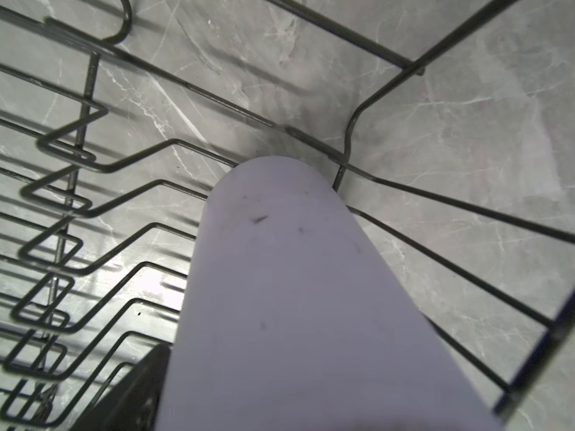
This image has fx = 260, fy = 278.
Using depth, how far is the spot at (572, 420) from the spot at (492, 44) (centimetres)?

It's about 34.4 centimetres.

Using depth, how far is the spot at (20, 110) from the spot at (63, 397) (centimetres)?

It's about 20.7 centimetres.

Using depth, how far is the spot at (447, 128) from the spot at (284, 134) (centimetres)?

It's about 11.0 centimetres.

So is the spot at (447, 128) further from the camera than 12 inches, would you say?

No.

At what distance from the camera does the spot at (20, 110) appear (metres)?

Roughly 0.150 metres from the viewpoint.

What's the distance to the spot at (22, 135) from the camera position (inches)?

6.1 inches, roughly.

